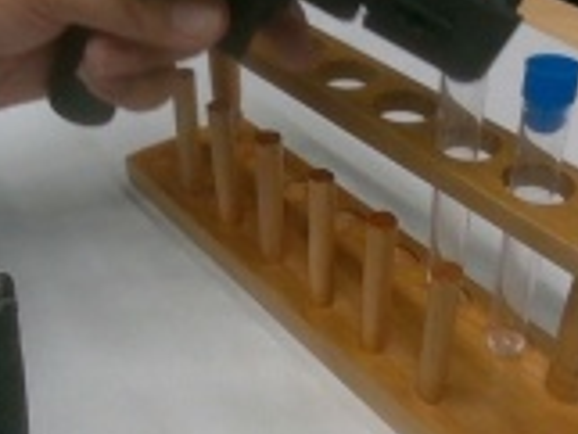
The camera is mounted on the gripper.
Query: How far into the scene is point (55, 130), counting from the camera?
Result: 0.432 meters
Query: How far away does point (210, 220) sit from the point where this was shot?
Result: 0.341 meters
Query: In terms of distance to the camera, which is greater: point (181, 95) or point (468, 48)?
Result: point (181, 95)
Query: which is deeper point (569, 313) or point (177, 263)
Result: point (177, 263)
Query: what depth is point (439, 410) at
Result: 0.257 meters
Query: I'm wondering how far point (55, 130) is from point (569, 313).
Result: 0.297 meters
